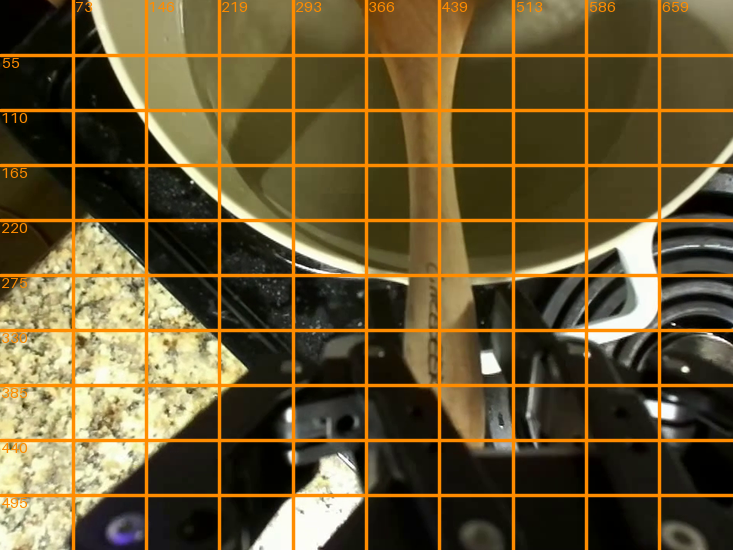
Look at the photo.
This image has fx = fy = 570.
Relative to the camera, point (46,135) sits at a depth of 29 centimeters.
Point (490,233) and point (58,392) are 28 centimeters apart.
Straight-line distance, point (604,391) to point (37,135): 30 centimeters.
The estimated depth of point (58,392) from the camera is 35 centimeters.
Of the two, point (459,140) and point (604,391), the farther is point (459,140).
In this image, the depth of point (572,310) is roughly 31 centimeters.
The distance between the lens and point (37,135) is 29 centimeters.
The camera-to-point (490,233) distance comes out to 26 centimeters.
